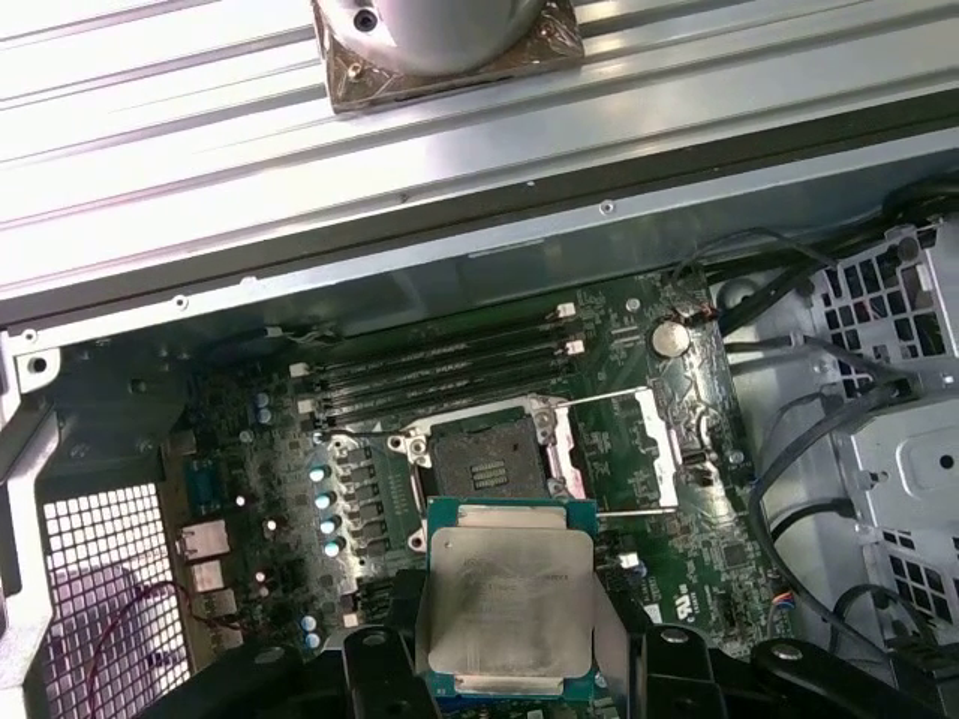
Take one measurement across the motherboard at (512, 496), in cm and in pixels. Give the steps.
Real size ≈ 29.6 cm
Edge pixels: (193, 553), (746, 456)
Size in the image = √((746 − 193)² + (553 − 456)²) = 561 px
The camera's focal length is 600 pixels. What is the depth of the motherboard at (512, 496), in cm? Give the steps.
Distance = focal length × real size / size in the image = 600 × 29.6 / 561 = 31.7 cm
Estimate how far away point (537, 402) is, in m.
0.327
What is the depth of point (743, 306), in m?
0.340
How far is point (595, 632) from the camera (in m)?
0.151
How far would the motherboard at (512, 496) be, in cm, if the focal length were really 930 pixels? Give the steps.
Distance = focal length × real size / size in the image = 930 × 29.6 / 561 = 49.1 cm
